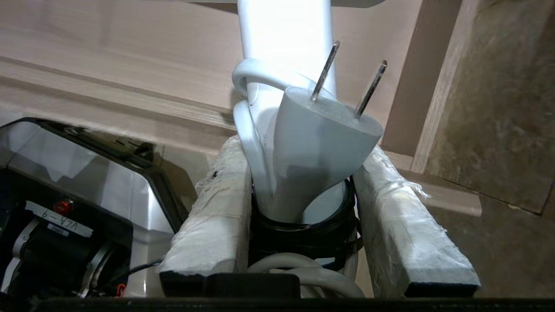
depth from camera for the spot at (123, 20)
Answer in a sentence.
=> From the lens, the spot at (123, 20) is about 394 millimeters away.
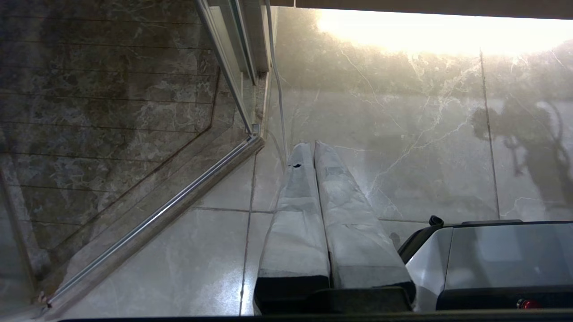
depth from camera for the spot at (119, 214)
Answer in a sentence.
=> From the lens, the spot at (119, 214) is about 585 millimeters away.
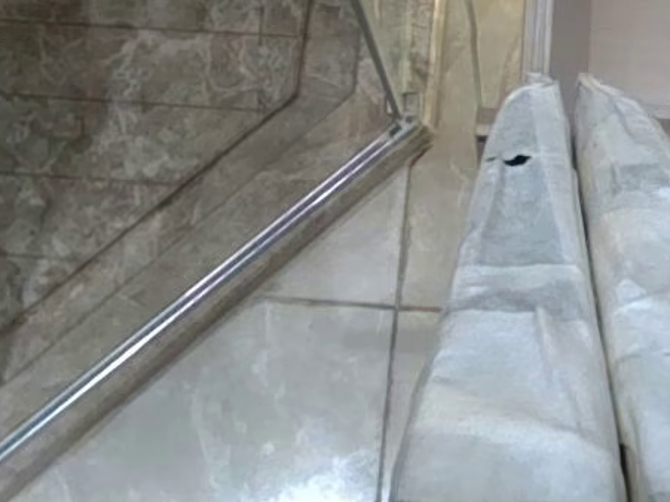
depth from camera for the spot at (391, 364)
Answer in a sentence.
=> From the lens, the spot at (391, 364) is about 825 millimeters away.
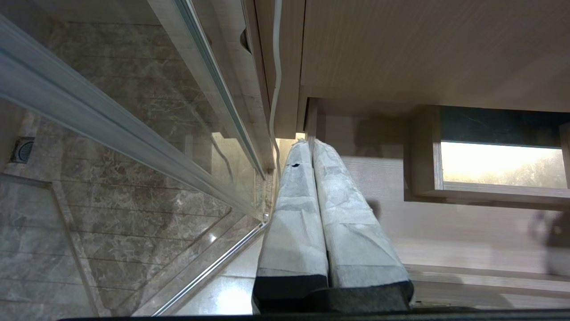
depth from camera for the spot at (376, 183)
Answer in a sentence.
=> From the lens, the spot at (376, 183) is about 653 millimeters away.
